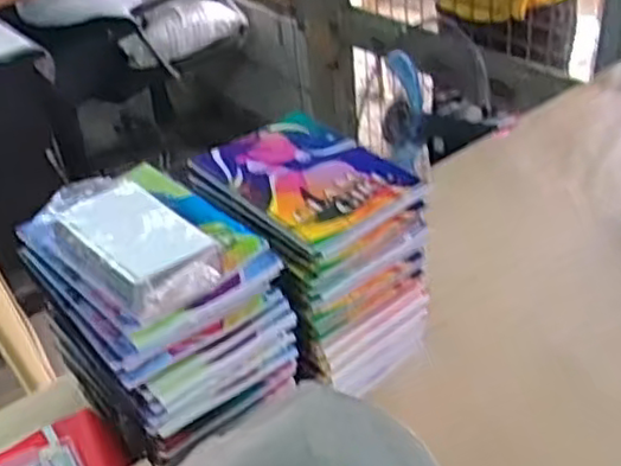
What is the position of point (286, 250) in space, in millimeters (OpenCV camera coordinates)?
(-23, 17, 734)

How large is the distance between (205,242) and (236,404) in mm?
166

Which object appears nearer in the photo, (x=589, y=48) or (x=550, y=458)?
(x=550, y=458)

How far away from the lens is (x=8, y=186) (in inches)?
86.55

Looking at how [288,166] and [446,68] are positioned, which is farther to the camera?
[446,68]

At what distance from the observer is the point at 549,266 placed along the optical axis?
930mm

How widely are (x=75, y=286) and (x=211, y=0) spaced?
2266 mm

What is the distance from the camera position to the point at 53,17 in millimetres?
2657

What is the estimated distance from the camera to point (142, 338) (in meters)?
0.63

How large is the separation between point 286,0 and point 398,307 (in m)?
2.19

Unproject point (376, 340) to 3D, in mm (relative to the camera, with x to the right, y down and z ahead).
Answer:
(71, 117, 839)

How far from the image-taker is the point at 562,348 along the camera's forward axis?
2.913ft

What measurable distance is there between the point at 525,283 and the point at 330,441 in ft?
1.08

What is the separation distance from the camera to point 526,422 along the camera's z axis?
84.0 centimetres

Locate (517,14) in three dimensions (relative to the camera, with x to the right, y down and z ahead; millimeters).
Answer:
(512, -540, 1926)

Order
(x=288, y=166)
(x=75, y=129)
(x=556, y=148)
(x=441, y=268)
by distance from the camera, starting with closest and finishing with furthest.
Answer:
(x=288, y=166)
(x=441, y=268)
(x=556, y=148)
(x=75, y=129)

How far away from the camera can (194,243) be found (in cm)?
65.8

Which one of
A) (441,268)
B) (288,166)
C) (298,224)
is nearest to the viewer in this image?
(298,224)

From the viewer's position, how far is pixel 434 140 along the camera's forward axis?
1.61 metres

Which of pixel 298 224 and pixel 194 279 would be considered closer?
pixel 194 279

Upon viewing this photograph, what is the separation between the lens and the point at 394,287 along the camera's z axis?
81.0cm

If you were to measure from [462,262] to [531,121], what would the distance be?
56.3 cm

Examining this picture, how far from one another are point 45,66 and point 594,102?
4.822 ft
